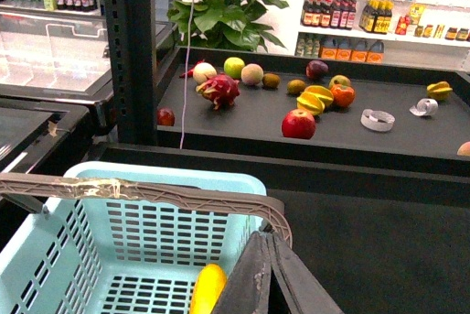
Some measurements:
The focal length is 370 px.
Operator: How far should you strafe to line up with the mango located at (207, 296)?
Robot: 3.7 cm left, more or less.
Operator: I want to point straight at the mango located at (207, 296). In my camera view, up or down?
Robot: It has to go down to point at the mango located at (207, 296).
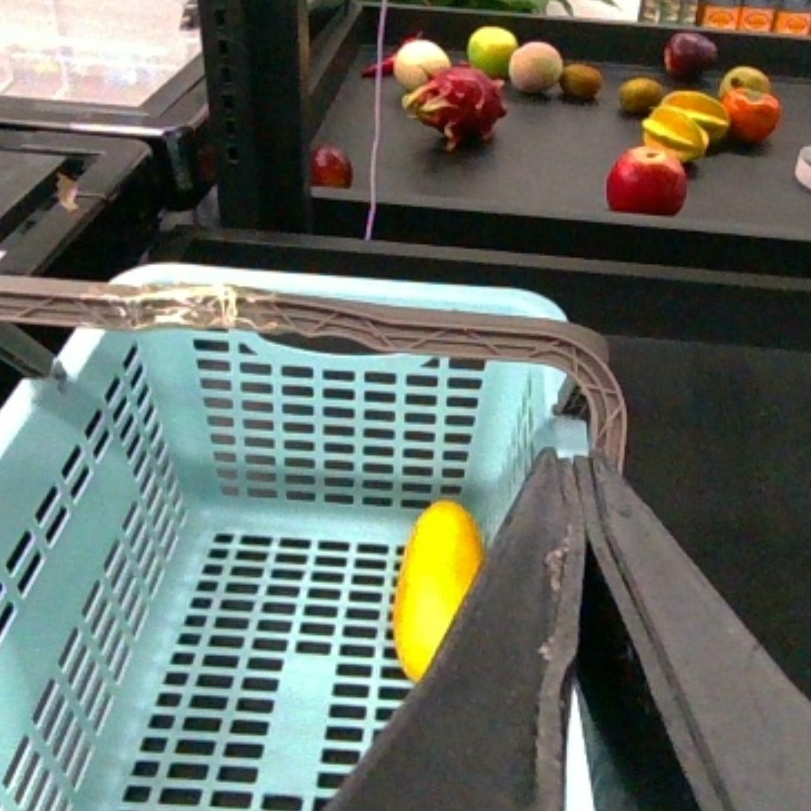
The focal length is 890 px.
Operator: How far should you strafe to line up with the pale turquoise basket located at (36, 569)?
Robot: 22.5 cm left, more or less.
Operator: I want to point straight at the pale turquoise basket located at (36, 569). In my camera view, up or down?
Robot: It has to go down to point at the pale turquoise basket located at (36, 569).
